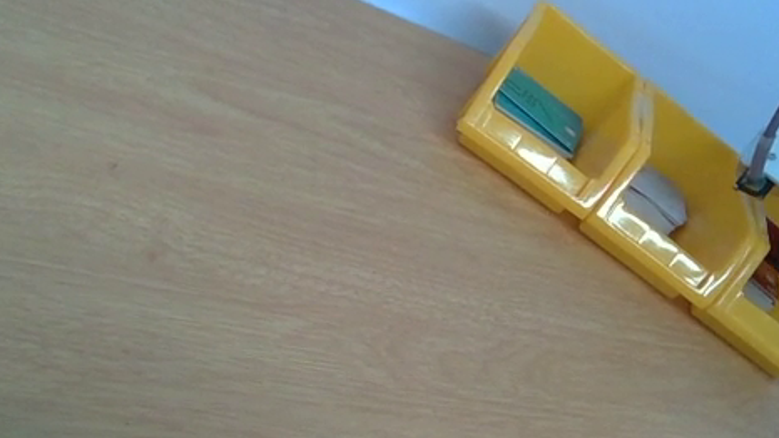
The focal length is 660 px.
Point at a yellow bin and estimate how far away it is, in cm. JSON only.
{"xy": [549, 47], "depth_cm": 58.7}
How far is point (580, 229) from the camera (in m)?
0.53
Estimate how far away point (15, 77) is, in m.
0.34
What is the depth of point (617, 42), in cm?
68.1
